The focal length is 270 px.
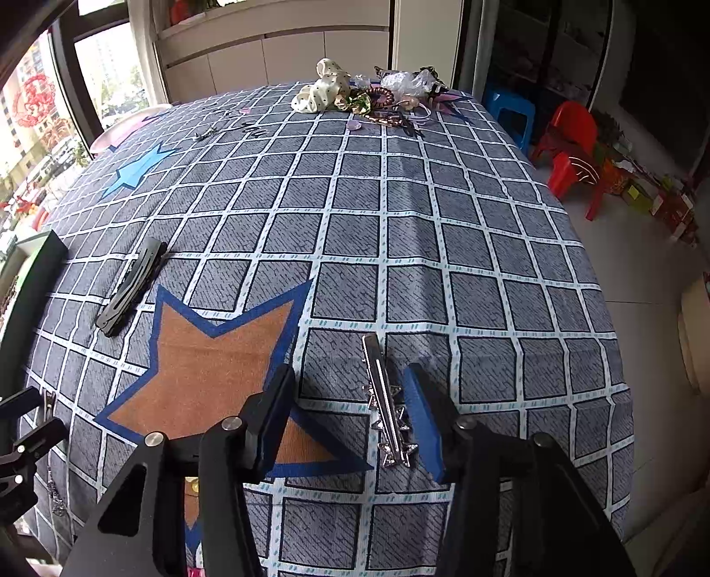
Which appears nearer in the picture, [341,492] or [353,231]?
[341,492]

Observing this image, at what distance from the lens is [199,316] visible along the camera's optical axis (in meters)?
0.143

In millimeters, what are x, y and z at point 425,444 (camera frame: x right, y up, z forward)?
(25, -46, 78)

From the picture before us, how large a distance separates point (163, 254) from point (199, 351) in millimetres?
87

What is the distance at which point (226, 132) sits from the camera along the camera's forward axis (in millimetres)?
269

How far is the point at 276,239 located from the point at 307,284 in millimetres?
43

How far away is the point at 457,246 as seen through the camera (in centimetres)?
16.9

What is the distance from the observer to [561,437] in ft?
0.335

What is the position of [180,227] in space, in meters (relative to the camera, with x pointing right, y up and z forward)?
(-0.135, 0.061, 0.184)

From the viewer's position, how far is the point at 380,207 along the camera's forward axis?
0.186m

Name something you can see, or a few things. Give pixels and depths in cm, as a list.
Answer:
- silver star clip [387, 413]: 11.3 cm

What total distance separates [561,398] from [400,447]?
100mm

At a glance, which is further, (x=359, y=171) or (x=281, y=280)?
(x=359, y=171)

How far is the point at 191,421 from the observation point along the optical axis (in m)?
0.113

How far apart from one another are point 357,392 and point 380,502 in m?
0.054

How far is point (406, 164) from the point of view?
0.711ft

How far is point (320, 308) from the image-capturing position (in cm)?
14.5

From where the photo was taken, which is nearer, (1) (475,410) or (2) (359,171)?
(1) (475,410)
